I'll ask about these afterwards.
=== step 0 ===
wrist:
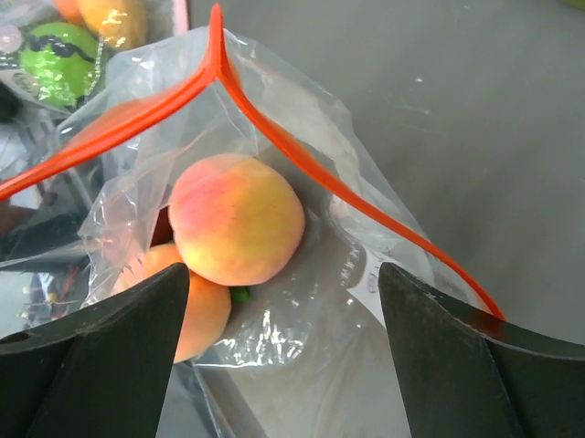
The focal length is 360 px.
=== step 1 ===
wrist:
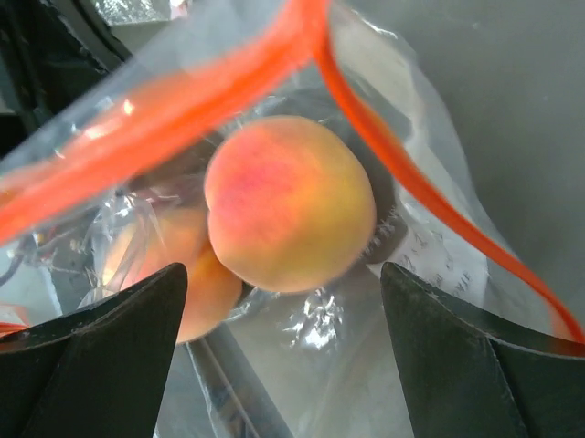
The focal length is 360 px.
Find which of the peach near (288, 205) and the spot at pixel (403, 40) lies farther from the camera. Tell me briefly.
The spot at pixel (403, 40) is the farther one.
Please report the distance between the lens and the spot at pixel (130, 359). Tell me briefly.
Roughly 9.6 cm.
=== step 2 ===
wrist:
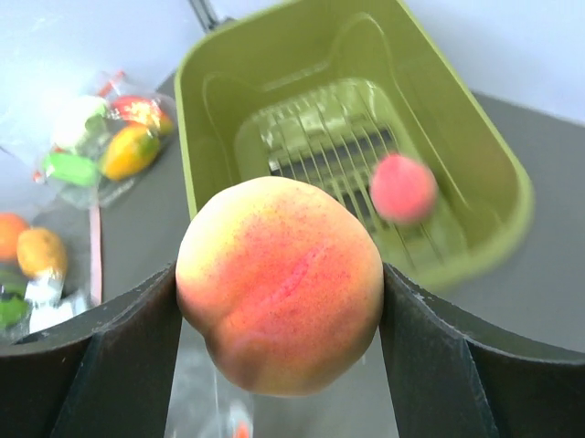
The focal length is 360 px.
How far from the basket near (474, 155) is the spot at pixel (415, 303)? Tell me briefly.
Best guess: 28.4 cm.
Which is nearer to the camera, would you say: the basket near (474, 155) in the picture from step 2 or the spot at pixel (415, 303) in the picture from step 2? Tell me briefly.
Going with the spot at pixel (415, 303) in the picture from step 2.
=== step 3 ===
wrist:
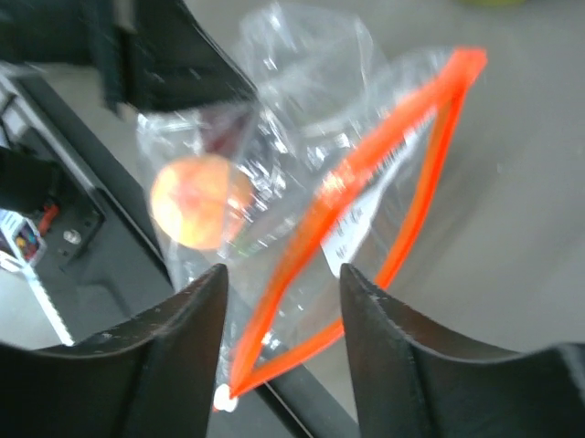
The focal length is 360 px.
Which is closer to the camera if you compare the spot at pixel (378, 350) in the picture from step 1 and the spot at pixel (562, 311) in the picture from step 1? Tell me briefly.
The spot at pixel (562, 311) in the picture from step 1 is closer.
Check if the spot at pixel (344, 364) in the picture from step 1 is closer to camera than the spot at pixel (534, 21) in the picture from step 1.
no
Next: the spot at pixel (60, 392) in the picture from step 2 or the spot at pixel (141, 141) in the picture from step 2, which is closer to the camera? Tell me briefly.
It's the spot at pixel (60, 392) in the picture from step 2.
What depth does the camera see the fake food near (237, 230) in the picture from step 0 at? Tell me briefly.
The depth is 19.2 cm.
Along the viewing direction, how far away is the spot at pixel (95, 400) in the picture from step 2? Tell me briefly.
The spot at pixel (95, 400) in the picture from step 2 sits about 7.1 cm away.
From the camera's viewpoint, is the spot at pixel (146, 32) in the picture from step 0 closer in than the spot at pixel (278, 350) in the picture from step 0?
no
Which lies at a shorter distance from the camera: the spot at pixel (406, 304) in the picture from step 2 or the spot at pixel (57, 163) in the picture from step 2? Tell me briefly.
Looks like the spot at pixel (406, 304) in the picture from step 2.
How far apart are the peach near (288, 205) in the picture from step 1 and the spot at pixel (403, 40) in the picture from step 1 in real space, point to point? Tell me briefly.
Just about 11.0 cm.
